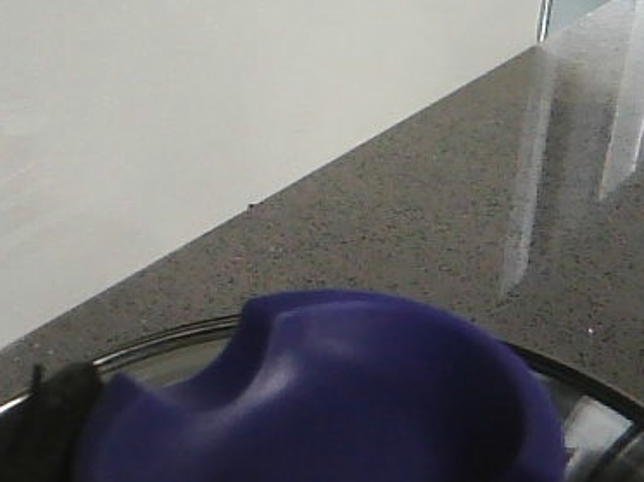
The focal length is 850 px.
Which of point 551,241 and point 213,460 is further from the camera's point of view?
point 551,241

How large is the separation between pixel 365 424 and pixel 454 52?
0.547 meters

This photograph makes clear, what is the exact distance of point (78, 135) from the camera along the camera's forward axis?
0.395 m

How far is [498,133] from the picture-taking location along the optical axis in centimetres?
58.1

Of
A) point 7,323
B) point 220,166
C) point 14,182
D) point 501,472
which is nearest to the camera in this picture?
point 501,472

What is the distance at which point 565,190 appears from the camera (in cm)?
52.1

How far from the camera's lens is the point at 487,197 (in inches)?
20.29

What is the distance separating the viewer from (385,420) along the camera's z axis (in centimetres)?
11.8

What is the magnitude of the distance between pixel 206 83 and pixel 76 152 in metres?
0.080

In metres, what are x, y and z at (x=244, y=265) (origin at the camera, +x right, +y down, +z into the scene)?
(-0.041, 0.013, 0.460)

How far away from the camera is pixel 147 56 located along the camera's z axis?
408 mm

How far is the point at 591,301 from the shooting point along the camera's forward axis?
434 mm

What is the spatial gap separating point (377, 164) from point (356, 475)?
1.453ft

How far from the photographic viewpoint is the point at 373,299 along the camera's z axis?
5.20 inches

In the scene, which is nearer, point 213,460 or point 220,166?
point 213,460

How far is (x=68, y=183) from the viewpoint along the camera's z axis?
0.400 metres

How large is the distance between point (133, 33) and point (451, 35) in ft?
0.952

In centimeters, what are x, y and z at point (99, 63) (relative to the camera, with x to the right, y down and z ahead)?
(-9.9, -8.0, 38.9)

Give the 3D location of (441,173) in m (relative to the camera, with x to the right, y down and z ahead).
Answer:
(0.076, -0.043, 0.537)

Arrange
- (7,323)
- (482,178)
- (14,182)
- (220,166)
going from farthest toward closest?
(482,178) > (220,166) > (7,323) > (14,182)

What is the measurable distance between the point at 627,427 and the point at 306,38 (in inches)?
14.16

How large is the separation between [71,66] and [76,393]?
0.299 metres

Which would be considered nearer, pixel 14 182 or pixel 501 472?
pixel 501 472
